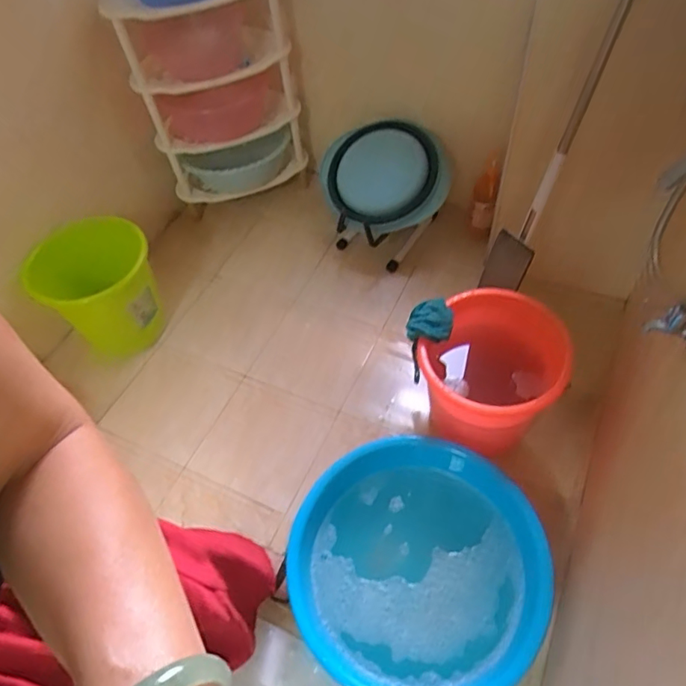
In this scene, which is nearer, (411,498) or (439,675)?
(439,675)

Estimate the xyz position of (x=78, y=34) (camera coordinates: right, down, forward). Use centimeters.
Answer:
(-67.5, -78.8, 134.4)

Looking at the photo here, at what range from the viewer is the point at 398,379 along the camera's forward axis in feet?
5.141

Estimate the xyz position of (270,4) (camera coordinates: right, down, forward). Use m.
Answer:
(-0.193, -0.909, 1.411)

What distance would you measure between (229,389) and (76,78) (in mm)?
917

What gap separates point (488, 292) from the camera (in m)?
1.191

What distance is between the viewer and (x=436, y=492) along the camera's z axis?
114.5 centimetres

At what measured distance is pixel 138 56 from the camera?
1383 millimetres

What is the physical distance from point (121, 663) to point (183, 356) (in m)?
1.398

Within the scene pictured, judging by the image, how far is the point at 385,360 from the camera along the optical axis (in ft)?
5.219

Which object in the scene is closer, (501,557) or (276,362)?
(501,557)

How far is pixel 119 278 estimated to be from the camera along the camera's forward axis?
4.591 ft

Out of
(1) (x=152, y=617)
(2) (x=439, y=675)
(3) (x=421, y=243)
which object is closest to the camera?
(1) (x=152, y=617)

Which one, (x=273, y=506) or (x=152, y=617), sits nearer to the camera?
(x=152, y=617)

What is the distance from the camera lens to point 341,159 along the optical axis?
1.661 m

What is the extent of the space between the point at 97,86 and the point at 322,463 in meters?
1.163

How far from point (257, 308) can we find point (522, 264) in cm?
79.6

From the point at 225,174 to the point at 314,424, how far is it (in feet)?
2.856

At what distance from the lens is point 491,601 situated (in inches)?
39.91

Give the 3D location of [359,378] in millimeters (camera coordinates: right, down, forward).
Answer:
(51, 108, 1600)

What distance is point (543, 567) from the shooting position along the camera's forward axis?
102.9 centimetres

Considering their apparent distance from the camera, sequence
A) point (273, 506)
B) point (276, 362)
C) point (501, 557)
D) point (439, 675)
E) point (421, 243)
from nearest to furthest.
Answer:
1. point (439, 675)
2. point (501, 557)
3. point (273, 506)
4. point (276, 362)
5. point (421, 243)

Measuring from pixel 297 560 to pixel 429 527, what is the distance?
0.286m
